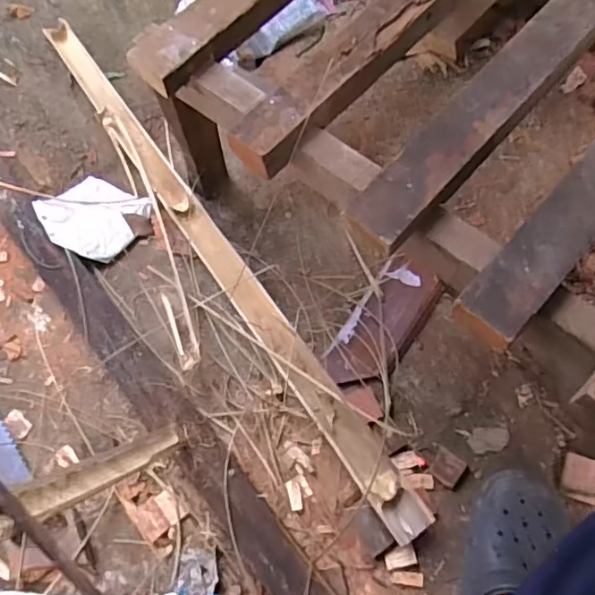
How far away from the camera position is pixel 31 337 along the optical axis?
889 mm

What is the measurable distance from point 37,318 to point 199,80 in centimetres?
44.9

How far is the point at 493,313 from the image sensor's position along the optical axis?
521mm

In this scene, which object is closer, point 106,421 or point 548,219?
point 548,219

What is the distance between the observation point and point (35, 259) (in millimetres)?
884

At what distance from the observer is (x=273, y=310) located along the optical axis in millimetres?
836

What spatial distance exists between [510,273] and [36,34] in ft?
3.374

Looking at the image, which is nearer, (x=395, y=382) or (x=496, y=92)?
(x=496, y=92)

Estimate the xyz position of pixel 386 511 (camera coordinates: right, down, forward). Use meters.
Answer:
(0.108, 0.258, 0.726)

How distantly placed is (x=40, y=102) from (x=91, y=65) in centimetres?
11.2

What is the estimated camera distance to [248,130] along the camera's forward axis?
631 mm

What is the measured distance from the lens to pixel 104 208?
0.940m

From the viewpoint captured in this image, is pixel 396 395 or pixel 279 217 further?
pixel 279 217

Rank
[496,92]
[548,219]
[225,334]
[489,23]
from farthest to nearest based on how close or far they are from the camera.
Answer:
1. [489,23]
2. [225,334]
3. [496,92]
4. [548,219]

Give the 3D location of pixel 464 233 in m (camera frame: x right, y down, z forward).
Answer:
(0.161, -0.062, 0.583)

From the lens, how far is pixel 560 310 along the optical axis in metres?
0.542

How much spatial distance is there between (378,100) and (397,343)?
436 mm

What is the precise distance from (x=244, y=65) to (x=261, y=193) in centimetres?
27.4

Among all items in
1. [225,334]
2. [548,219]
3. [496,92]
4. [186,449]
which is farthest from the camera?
[225,334]

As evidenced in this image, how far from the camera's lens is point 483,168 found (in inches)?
36.98

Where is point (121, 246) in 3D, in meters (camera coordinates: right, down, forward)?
(-0.273, -0.079, 0.922)

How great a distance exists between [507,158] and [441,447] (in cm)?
46.2

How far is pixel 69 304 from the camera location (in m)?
0.857
